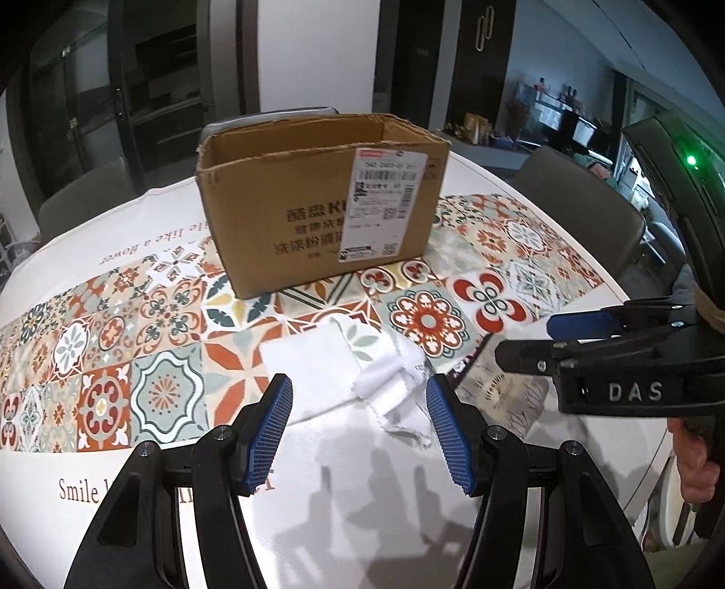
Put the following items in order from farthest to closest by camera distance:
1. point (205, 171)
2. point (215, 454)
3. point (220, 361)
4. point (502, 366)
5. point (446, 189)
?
point (446, 189) → point (220, 361) → point (205, 171) → point (502, 366) → point (215, 454)

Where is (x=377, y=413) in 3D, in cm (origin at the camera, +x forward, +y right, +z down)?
(21.4, 1.4, 8.5)

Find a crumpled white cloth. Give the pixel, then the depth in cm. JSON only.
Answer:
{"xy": [317, 367], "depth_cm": 23.6}

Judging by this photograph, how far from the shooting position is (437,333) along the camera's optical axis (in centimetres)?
27.0

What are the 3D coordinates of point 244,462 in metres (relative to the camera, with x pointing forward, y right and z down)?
(0.065, -0.032, 0.044)

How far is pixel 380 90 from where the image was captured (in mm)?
2776

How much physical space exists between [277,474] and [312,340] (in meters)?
0.12

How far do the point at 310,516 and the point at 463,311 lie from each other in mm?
248

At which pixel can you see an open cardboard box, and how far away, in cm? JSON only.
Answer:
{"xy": [281, 213], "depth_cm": 22.3}

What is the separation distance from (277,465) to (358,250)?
22.1 centimetres

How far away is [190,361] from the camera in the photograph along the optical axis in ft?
0.76

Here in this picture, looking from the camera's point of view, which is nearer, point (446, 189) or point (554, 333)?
point (554, 333)

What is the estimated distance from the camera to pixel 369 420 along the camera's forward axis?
0.21 m

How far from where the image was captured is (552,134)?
237.7 cm

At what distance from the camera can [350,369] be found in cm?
23.8

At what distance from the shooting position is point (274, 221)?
0.744ft

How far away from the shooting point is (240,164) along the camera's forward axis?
0.17 m

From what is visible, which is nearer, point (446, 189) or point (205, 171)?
point (205, 171)

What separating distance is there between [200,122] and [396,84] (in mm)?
2354
